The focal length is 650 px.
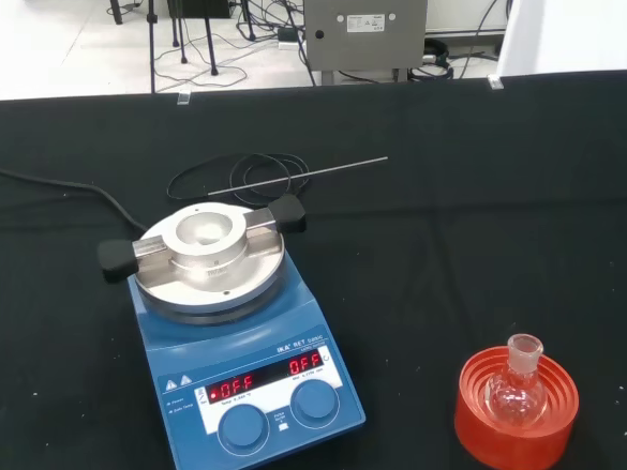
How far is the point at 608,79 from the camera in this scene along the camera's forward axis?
105.1 centimetres

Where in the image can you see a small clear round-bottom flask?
(518, 389)

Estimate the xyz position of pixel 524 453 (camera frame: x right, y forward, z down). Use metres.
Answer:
(0.166, 0.514, 0.172)

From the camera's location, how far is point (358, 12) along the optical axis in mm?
2275

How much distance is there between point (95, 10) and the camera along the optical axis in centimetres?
335.9

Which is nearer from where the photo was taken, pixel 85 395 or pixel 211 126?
pixel 85 395

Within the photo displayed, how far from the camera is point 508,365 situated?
20.80 inches

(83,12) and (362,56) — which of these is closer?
(362,56)

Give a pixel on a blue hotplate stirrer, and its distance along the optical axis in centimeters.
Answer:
(233,340), 57.8 centimeters

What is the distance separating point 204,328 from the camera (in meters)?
0.586

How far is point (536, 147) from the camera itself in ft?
2.970

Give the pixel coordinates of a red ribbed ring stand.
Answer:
[498,448]

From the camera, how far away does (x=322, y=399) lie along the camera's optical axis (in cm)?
54.3

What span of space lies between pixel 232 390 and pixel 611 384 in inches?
13.49

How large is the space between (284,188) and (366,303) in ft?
0.755

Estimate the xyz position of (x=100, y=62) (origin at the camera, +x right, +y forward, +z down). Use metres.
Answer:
(-0.927, 2.897, -0.753)

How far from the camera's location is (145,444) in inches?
22.33

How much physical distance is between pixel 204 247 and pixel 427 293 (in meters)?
0.249

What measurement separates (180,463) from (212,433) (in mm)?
33
